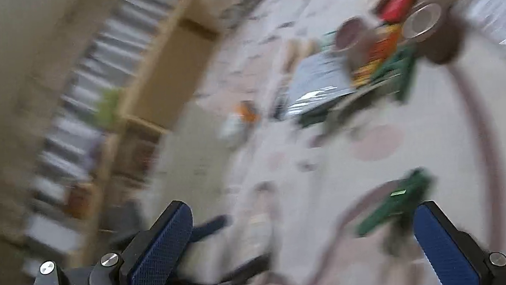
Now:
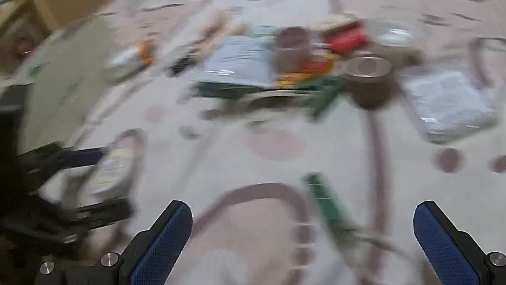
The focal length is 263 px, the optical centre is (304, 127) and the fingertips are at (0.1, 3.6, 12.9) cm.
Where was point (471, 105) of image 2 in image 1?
out of view
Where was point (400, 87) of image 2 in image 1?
[465, 20]
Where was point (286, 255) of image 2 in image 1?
[404, 251]
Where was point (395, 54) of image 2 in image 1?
out of view
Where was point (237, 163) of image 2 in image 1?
[350, 176]
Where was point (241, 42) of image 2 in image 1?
[309, 63]
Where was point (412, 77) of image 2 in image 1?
[471, 3]
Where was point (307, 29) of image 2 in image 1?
[359, 17]
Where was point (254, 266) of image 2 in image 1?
[379, 271]
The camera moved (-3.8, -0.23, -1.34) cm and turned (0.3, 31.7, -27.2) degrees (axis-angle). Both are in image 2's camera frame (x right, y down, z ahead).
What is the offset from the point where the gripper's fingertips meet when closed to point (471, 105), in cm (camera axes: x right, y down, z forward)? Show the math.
Same point in image 1: out of view, so can't triangulate
Depth by eye ≈ 17.7 cm
Right of the camera ≈ 13.2 cm
Down from the camera ≈ -1.8 cm
Offset = (right, down, depth) - fingertips = (13.2, -1.8, 17.7) - (0.1, 3.6, 12.9) = (13.1, -5.4, 4.8) cm
Between the fingers? no
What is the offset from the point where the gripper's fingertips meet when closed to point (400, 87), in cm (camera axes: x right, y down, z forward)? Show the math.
Same point in image 1: (465, 20)
Lens distortion: too large to triangulate
Depth by eye ≈ 20.6 cm
Right of the camera ≈ 8.0 cm
Down from the camera ≈ -3.3 cm
Offset = (right, down, depth) - fingertips = (8.0, -3.3, 20.6) - (0.1, 3.6, 12.9) = (7.9, -6.9, 7.7) cm
Between the fingers? no
